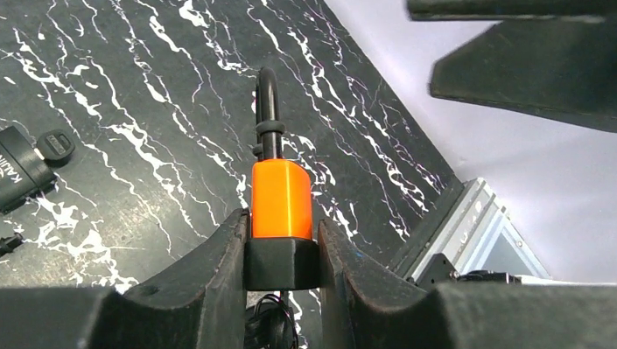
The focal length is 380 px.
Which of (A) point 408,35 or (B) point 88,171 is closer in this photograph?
(B) point 88,171

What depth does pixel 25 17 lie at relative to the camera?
0.366 metres

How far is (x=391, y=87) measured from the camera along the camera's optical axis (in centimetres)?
63.6

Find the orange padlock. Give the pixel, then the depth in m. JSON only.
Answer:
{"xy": [280, 198], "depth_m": 0.119}

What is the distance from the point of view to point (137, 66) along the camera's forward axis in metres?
0.412

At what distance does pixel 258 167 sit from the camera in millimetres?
123

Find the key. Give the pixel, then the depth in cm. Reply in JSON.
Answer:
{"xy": [57, 145], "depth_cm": 32.7}

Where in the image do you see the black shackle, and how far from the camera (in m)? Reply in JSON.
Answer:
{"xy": [267, 112], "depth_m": 0.132}

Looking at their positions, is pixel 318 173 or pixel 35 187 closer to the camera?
pixel 35 187

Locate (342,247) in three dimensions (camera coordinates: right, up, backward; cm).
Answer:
(1.0, -2.1, -10.7)

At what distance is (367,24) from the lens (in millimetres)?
627

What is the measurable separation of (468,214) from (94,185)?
21.38 inches

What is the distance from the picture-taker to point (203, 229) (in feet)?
1.281

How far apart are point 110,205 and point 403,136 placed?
1.434ft

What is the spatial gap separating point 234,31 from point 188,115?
0.149 meters

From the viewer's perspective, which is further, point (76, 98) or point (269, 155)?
point (76, 98)

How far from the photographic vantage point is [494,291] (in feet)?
0.116

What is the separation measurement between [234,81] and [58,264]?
11.05 inches

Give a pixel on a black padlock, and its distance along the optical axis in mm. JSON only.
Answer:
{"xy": [3, 171], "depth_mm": 292}

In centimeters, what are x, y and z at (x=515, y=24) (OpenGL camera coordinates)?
(7.4, 5.4, -13.9)

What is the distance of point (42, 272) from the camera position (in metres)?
0.305
